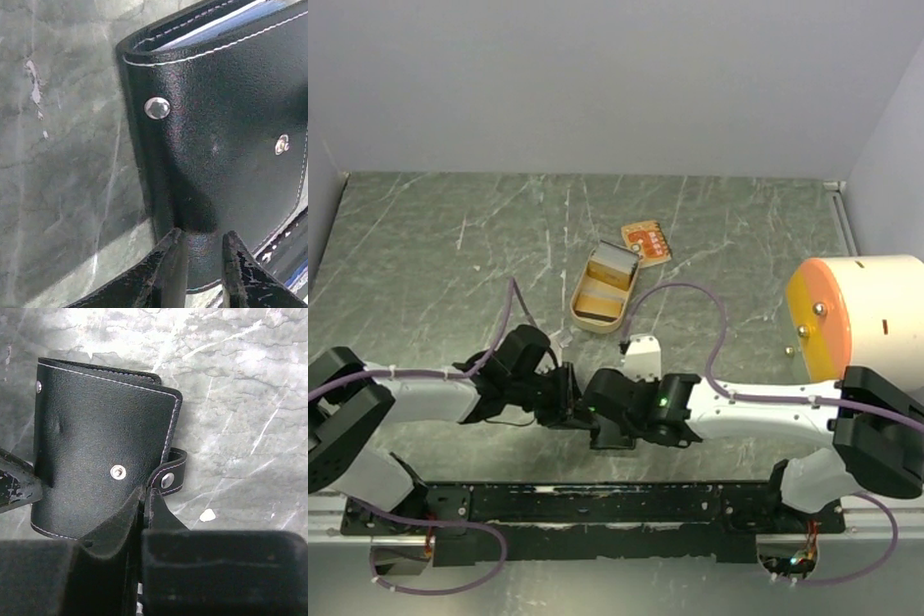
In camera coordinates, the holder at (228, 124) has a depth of 136 mm.
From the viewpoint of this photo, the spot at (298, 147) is 171 mm away.
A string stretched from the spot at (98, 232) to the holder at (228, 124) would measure 56 mm.
